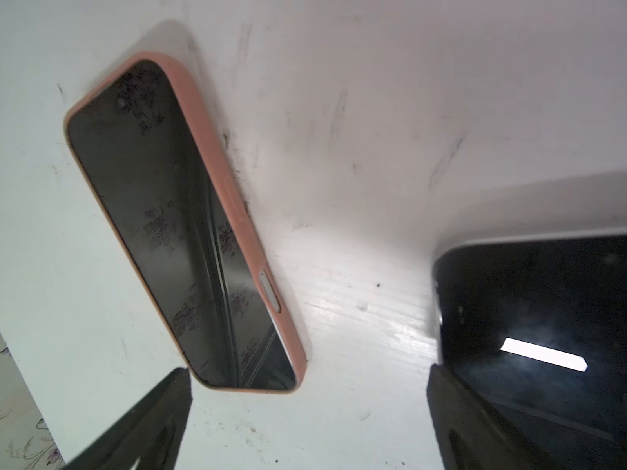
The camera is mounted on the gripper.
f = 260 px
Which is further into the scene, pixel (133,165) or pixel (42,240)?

Pixel (42,240).

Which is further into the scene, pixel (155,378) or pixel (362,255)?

Pixel (155,378).

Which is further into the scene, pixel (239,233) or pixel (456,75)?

Pixel (239,233).

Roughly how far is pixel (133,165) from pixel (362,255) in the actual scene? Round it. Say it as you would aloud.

Ten centimetres.

